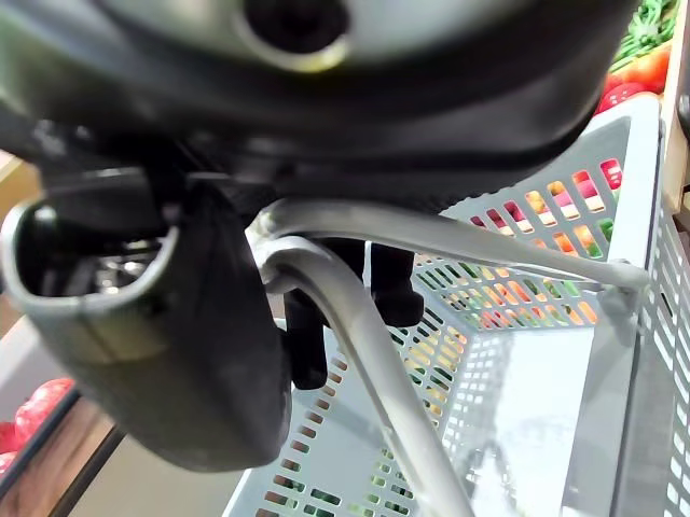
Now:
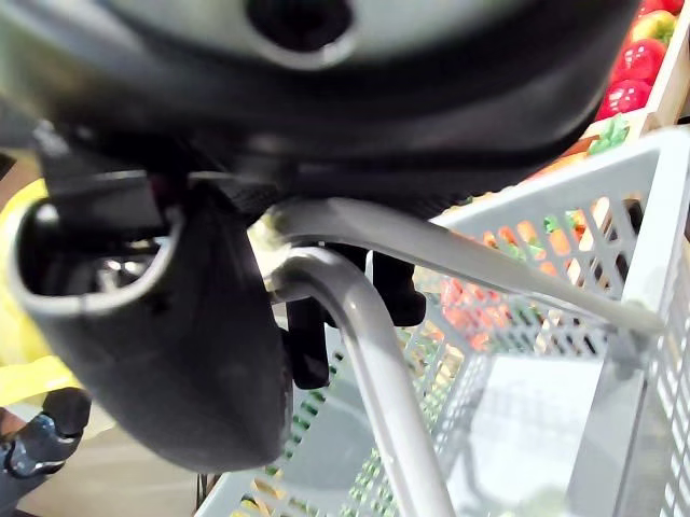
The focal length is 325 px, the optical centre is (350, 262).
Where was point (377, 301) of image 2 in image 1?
moved
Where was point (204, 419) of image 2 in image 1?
on the gripper
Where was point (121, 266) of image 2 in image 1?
moved
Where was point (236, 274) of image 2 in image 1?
on the gripper
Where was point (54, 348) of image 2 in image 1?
on the gripper
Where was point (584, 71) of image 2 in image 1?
on the gripper
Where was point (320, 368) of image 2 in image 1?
on the gripper
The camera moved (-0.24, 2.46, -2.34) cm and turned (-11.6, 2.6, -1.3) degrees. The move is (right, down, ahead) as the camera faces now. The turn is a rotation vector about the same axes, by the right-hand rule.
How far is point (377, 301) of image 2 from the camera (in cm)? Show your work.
In image 1: it moved, so can't triangulate
Depth by eye ~ 8.4 cm
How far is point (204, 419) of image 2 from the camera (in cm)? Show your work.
In image 1: it moves with the camera, so can't triangulate
Depth by eye ~ 6.4 cm
